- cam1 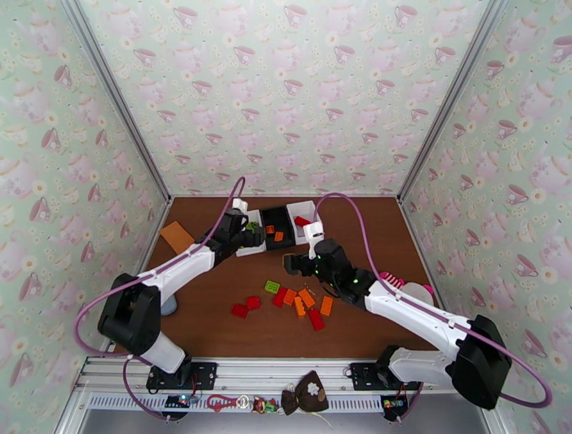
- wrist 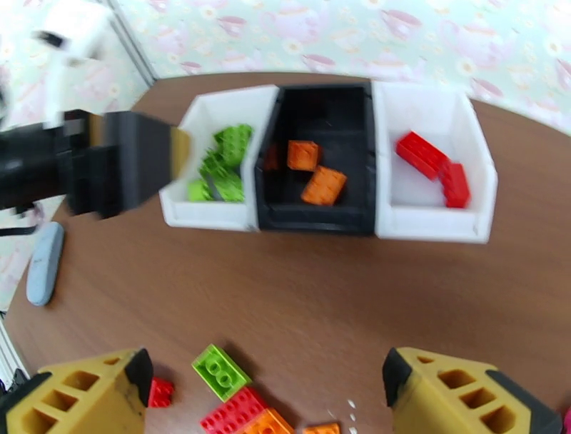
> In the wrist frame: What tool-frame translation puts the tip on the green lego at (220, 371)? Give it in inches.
2.1 in to the left, 6.1 in down, 3.9 in forward.
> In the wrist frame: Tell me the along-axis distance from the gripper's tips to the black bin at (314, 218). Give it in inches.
~7.9 in.
